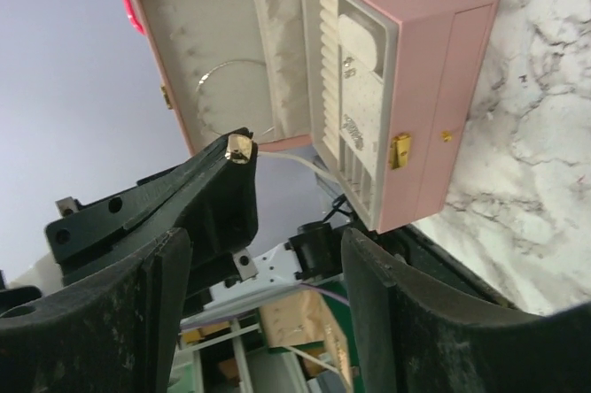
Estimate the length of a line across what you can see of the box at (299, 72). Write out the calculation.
Real size ≈ 32.2 cm
Endpoints: (145, 30), (465, 117)
Size in the image = sqrt((465 - 145)^2 + (117 - 30)^2) = 332 px
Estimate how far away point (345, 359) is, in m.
0.905
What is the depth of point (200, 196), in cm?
16.9
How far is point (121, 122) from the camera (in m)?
0.747
